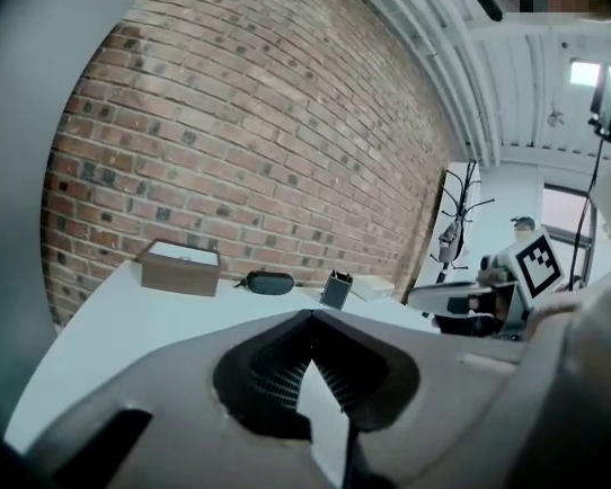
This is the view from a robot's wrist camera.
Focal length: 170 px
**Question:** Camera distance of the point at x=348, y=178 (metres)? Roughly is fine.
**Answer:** 0.71 metres.

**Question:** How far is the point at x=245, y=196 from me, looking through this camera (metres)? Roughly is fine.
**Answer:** 0.52 metres.

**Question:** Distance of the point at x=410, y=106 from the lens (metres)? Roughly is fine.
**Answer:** 0.80 metres.

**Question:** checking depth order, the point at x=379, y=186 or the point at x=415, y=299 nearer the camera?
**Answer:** The point at x=415, y=299.

